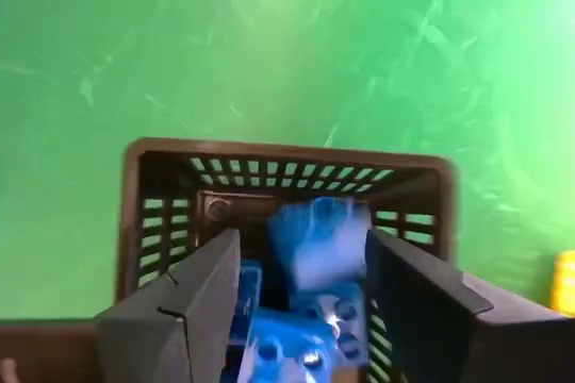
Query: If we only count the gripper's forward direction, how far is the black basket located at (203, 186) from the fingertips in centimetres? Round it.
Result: 5
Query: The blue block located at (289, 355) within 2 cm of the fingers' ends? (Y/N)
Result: N
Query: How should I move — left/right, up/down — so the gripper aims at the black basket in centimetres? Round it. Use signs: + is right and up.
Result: (-4, 0)
